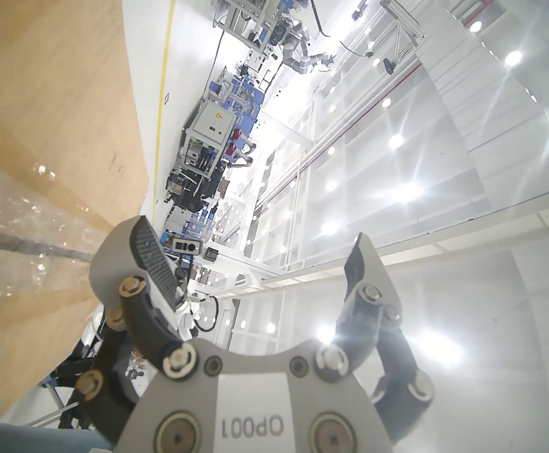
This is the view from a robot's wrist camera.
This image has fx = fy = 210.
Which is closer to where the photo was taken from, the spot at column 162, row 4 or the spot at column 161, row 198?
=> spot at column 162, row 4
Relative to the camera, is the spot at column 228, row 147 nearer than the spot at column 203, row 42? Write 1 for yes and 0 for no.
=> 0
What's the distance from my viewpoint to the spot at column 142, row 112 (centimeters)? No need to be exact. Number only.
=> 207
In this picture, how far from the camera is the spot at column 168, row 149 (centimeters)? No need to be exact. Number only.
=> 375
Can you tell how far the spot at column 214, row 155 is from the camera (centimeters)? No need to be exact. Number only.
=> 475
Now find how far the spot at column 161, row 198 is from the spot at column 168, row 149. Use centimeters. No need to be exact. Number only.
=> 179
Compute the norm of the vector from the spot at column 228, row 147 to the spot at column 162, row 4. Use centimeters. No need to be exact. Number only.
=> 344
